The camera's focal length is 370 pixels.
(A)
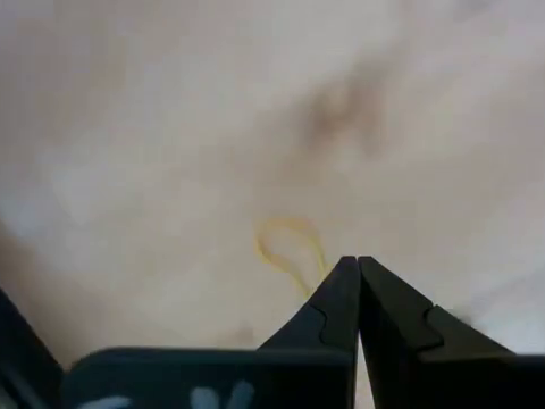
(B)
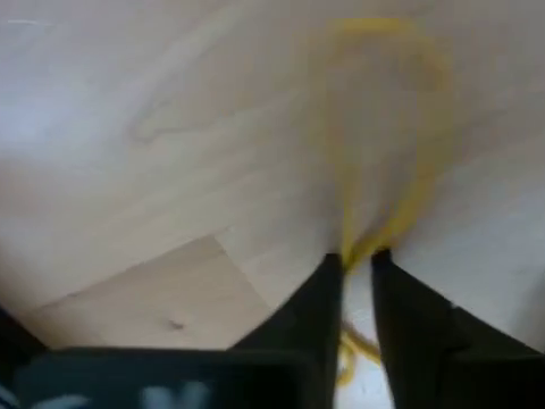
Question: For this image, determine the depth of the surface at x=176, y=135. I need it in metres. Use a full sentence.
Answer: Looking through the camera, the surface at x=176, y=135 is about 0.085 m away.

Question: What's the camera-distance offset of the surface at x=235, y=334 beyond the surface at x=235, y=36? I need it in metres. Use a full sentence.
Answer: The front-to-back separation from the surface at x=235, y=36 back to the surface at x=235, y=334 is 0.045 m.

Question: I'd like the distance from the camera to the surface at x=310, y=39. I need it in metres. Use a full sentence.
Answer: The depth of the surface at x=310, y=39 is 0.066 m.

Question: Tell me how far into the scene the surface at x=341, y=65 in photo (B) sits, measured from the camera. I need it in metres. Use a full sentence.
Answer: The surface at x=341, y=65 in photo (B) lies at roughly 0.067 m from the camera.

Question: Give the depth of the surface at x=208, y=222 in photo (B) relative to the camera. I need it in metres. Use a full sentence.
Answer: The surface at x=208, y=222 in photo (B) sits 0.094 m from the camera.

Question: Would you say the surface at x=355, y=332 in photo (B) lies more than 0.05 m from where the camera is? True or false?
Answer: True.

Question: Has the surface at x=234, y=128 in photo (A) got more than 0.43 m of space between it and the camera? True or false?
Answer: False.

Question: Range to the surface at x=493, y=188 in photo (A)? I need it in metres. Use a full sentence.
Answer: Along the camera's viewing axis, the surface at x=493, y=188 in photo (A) is 0.175 m out.

